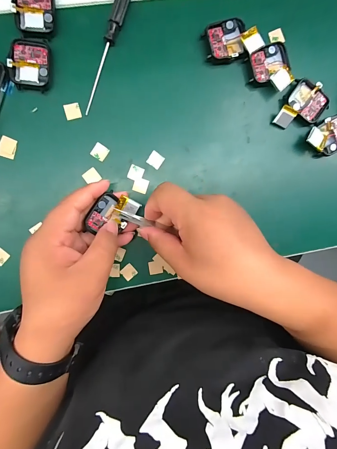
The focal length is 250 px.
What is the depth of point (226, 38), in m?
0.26
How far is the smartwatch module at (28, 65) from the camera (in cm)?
24.7
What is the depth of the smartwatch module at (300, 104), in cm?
28.1
